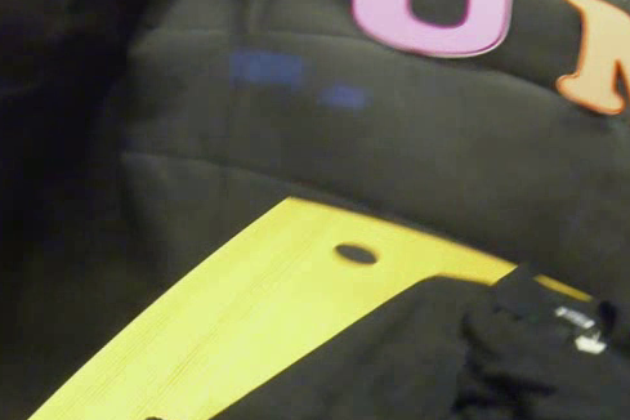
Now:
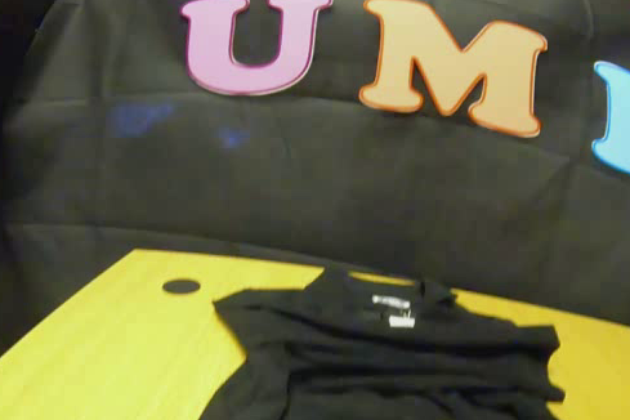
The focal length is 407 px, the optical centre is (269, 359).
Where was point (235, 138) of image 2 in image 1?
[403, 98]
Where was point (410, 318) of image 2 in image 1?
[597, 344]
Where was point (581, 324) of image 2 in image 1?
out of view
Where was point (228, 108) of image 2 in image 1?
[400, 65]
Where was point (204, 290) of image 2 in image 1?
[383, 264]
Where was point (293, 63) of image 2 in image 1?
[483, 32]
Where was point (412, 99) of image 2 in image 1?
[613, 102]
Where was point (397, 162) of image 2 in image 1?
[584, 164]
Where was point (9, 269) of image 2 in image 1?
[119, 204]
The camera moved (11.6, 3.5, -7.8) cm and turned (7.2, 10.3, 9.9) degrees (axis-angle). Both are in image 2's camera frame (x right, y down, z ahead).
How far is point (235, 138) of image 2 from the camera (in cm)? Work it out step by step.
In image 1: (403, 98)
Lens distortion: too large to triangulate
Depth ≈ 65.9 cm
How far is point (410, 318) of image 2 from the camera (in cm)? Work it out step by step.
In image 1: (597, 344)
Lens distortion: too large to triangulate
Depth ≈ 46.1 cm
